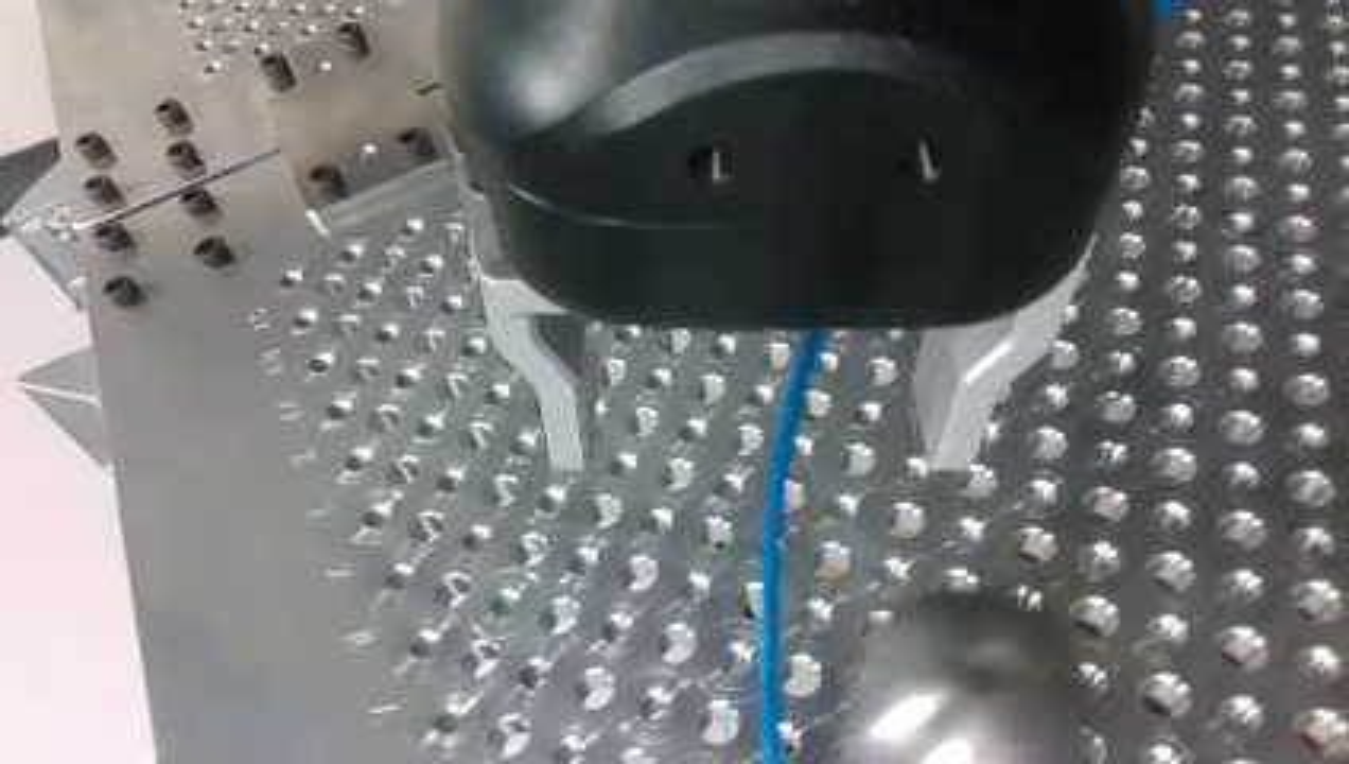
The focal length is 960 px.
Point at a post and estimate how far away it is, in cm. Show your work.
Pixel: (956, 682)
Endpoints: (860, 678), (1070, 678)
Size in the image = 1070 − 860 = 210 px
Real size ≈ 4.3 cm
Depth = focal length × real size ÷ size in the image = 960 × 4.3 ÷ 210 = 19.7 cm
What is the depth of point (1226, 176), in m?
0.279
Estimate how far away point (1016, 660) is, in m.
0.204
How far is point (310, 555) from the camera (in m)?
0.243
